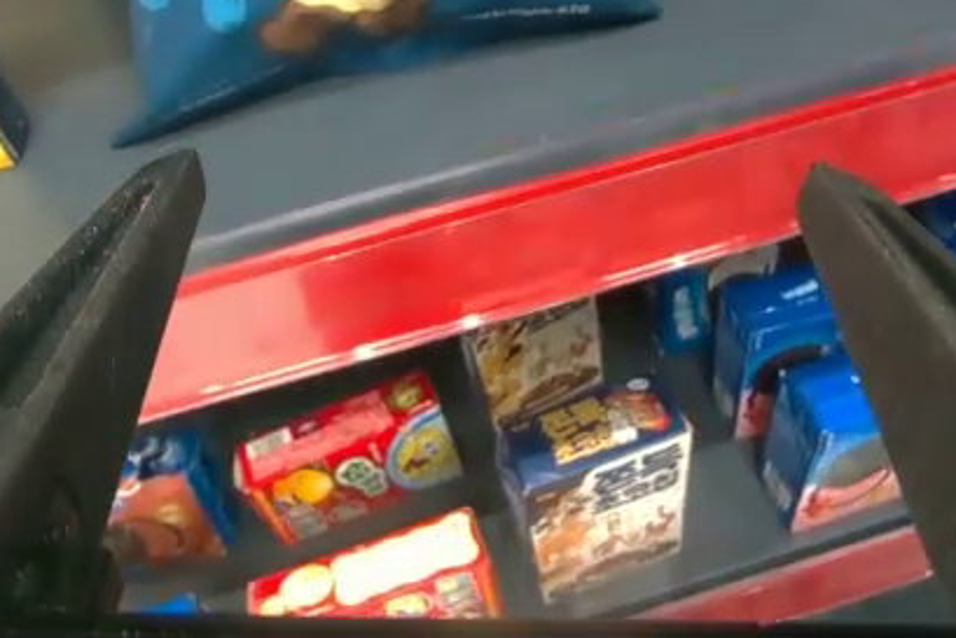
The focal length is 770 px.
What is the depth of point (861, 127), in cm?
25.5
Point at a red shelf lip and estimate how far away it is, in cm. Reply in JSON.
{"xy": [384, 286], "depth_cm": 24.6}
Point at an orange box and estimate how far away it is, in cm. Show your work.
Location: (363, 452)
Opposite edges: (250, 501), (442, 420)
Apparent span = √((442 - 250)² + (501 - 420)²) = 208 px
Real span ≈ 15.2 cm
Distance from the camera = focal length × real span / apparent span = 770 × 15.2 / 208 = 56.3 cm
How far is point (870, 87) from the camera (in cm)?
25.6
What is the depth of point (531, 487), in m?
0.438
